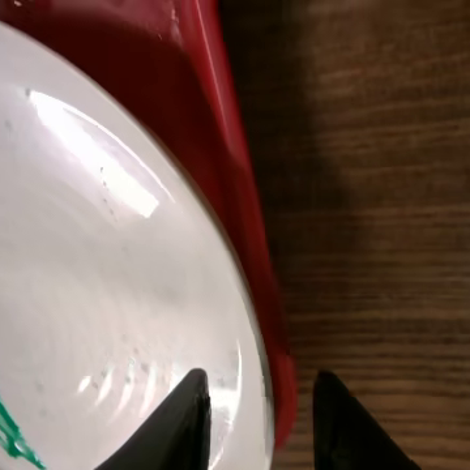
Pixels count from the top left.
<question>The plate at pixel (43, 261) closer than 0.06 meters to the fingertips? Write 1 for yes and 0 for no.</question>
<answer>0</answer>
